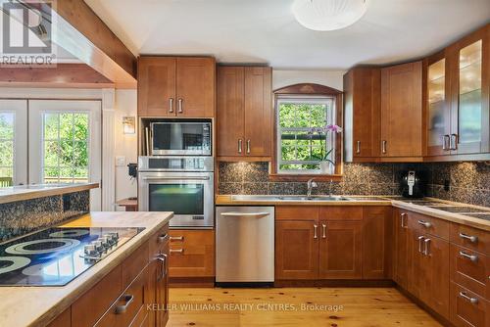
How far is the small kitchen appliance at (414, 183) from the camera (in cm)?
322.3
